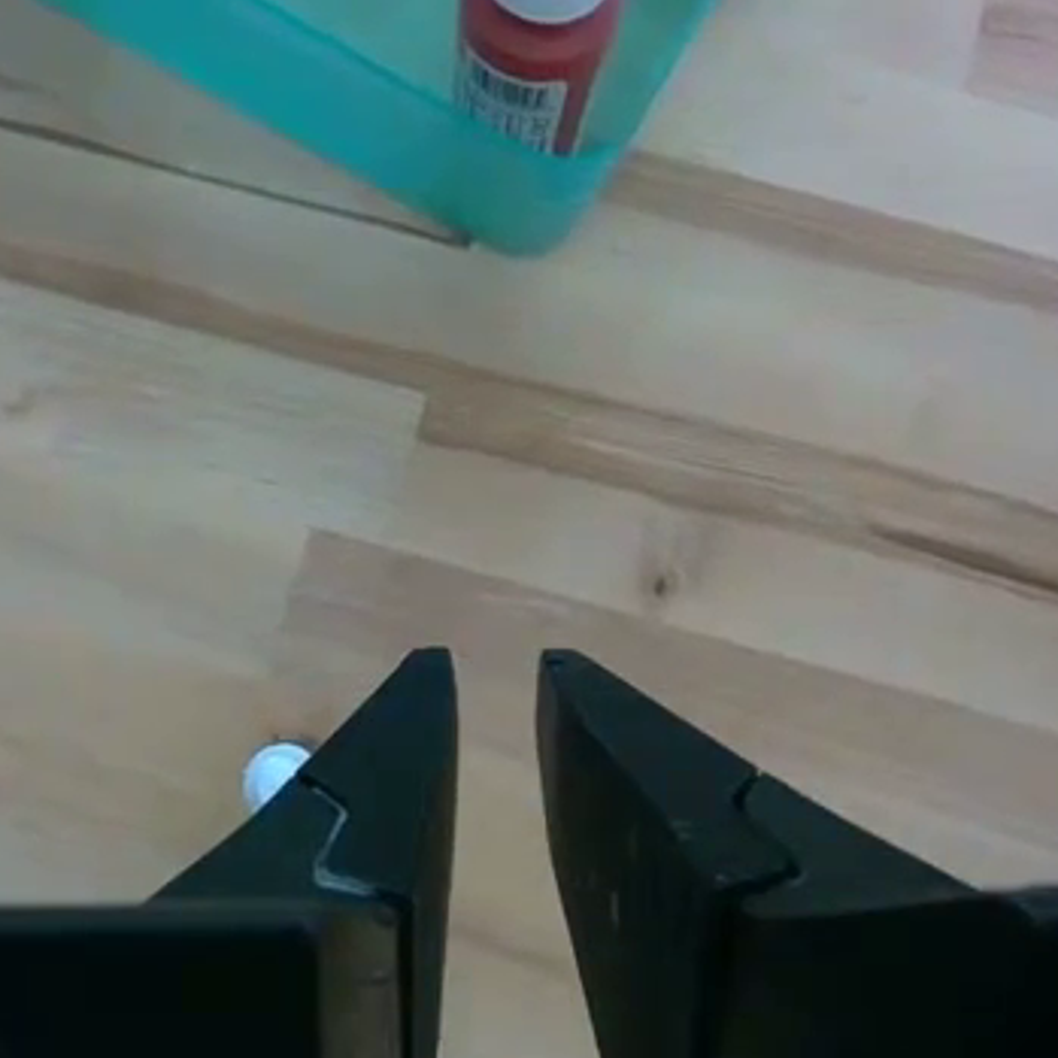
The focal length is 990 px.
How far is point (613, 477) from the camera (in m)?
0.27
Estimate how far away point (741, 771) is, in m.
0.08
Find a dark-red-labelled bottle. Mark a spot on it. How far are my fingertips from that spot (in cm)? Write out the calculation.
Where the fingertips would meet: at (517, 705), depth: about 10.9 cm
Dark-red-labelled bottle: at (535, 37), depth: about 20.1 cm
Forward = object depth - fingertip depth = 20.1 - 10.9 = 9.2 cm
Right of the fingertips: about 1.3 cm
Down from the fingertips: about -12.0 cm
Distance = sqrt(forward^2 + right^2 + down^2) = sqrt(9.2^2 + 1.3^2 + (-12.0)^2) = 15.2 cm
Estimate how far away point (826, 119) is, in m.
0.29
